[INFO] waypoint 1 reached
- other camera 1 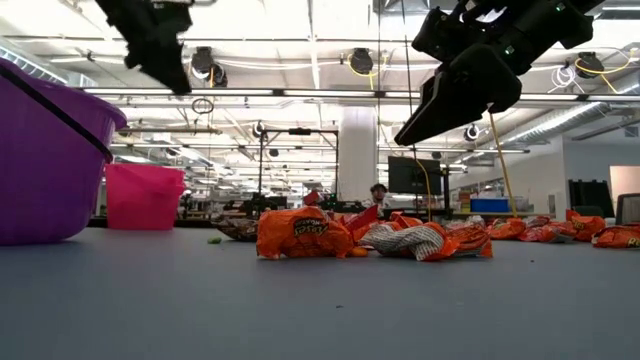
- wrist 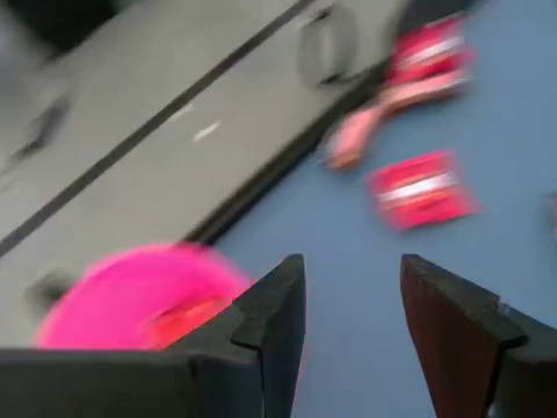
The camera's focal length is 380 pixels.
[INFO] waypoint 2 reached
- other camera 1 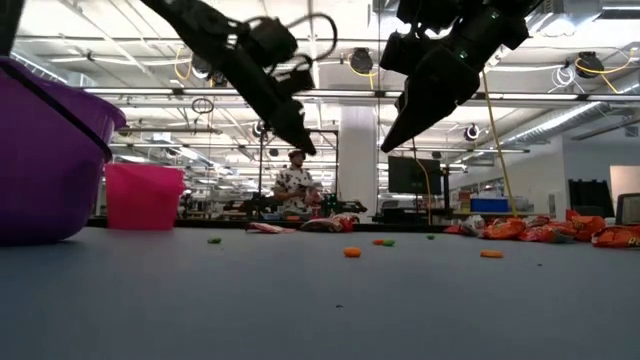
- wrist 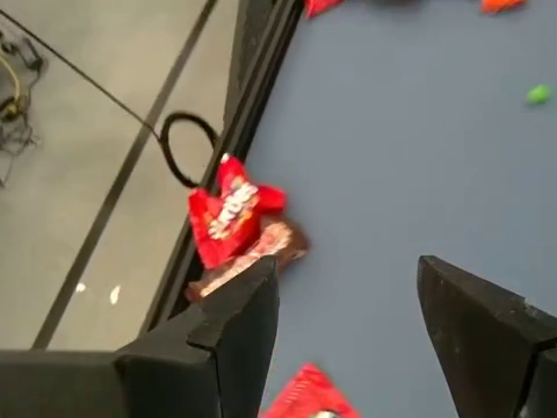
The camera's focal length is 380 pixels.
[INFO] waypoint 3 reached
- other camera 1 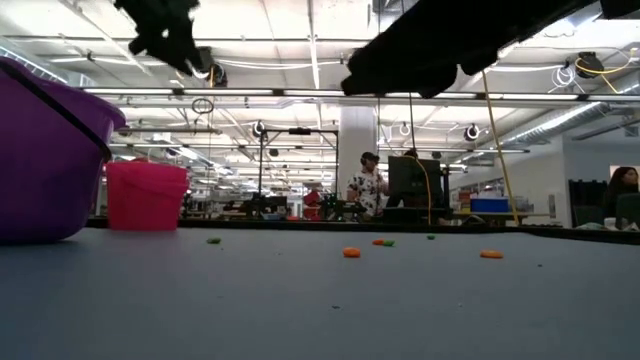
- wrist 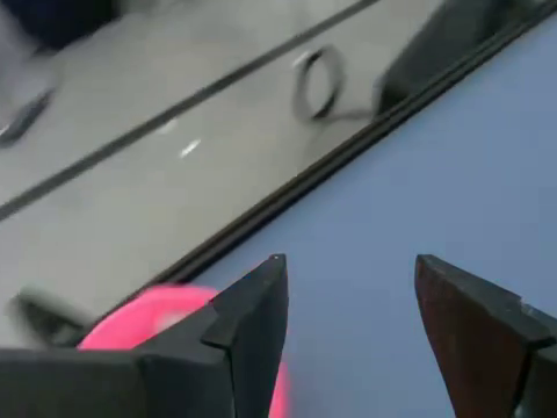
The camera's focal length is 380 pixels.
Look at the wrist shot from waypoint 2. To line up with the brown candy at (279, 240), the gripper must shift left.
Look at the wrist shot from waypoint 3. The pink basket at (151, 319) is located 225 mm from the end effector's fingertips.
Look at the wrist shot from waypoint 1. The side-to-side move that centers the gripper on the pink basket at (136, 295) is 152 mm left.
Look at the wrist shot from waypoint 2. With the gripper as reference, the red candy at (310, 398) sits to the left.
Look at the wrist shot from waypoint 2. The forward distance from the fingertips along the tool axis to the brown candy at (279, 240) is 136 mm.
